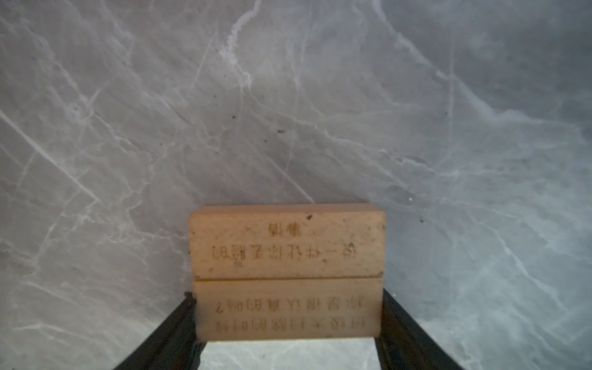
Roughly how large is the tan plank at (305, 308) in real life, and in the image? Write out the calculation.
Physical span ~ 7.2 cm
Endpoints: (196, 310), (381, 307)
Apparent span = sqrt((381 - 196)**2 + (310 - 307)**2) = 185 px
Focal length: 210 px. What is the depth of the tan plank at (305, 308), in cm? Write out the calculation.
Distance from the camera = focal length * physical span / apparent span = 210 * 7.2 / 185 = 8.2 cm
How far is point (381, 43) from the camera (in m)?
0.084
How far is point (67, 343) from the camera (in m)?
0.101
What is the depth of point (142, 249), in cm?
9.5
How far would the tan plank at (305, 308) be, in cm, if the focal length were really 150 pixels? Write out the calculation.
Distance from the camera = focal length * physical span / apparent span = 150 * 7.2 / 185 = 5.8 cm
